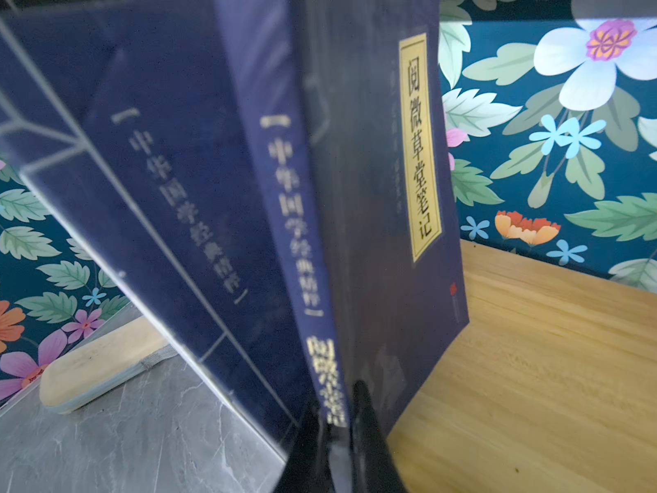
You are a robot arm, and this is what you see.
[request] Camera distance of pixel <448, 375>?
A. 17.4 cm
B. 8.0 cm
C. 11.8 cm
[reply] A
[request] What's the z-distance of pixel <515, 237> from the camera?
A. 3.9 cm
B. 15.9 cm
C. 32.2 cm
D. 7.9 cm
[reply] C
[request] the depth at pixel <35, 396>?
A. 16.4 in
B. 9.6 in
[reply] A
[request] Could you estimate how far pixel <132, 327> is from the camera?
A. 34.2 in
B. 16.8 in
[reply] B
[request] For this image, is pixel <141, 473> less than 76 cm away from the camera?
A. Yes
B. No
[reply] A
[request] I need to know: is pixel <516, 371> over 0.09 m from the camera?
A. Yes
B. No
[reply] A
